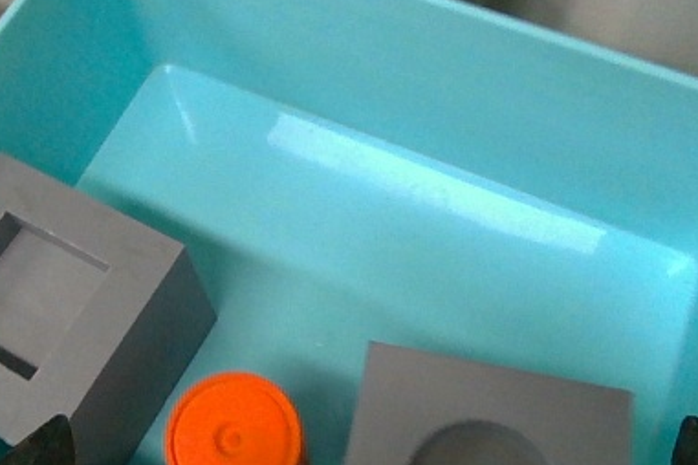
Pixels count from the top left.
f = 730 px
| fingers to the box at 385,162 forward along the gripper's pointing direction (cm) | 27.4 |
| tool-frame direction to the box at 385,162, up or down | down |
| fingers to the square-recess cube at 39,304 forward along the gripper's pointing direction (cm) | 15.7 |
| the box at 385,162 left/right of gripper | right |
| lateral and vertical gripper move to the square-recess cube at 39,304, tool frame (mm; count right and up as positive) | -107, -79 |
